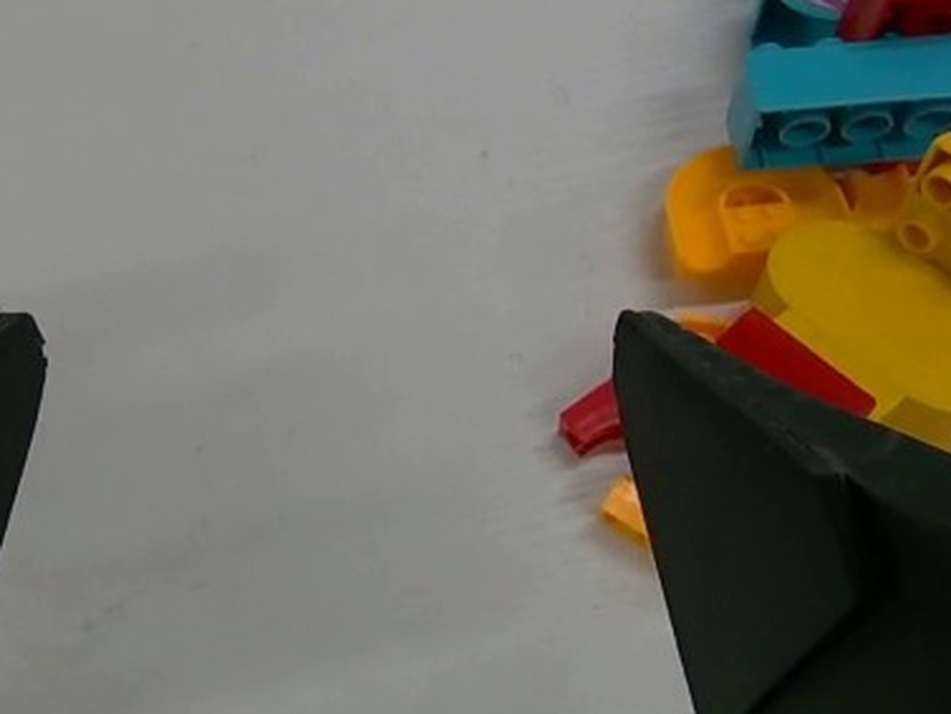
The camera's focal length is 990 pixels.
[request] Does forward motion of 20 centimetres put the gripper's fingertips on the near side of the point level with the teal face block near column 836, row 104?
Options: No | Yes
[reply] No
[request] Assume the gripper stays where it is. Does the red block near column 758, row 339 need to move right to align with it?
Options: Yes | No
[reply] No
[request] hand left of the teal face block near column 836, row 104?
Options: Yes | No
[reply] Yes
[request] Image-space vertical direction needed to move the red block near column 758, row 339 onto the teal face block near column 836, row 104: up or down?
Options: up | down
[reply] up
